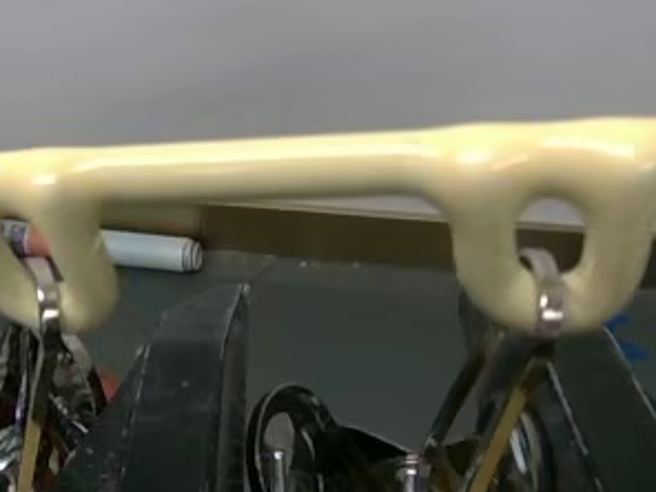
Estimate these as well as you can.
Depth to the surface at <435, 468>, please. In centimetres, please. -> It's roughly 9.6 centimetres from the lens.
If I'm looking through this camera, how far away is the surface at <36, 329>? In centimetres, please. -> About 8.6 centimetres.
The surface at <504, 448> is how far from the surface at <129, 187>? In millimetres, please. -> About 42 millimetres.
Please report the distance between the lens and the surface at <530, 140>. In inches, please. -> The camera is 2.7 inches from the surface at <530, 140>.
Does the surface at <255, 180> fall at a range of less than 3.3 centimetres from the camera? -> Nope
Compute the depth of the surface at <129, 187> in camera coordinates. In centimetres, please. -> Approximately 7.3 centimetres.
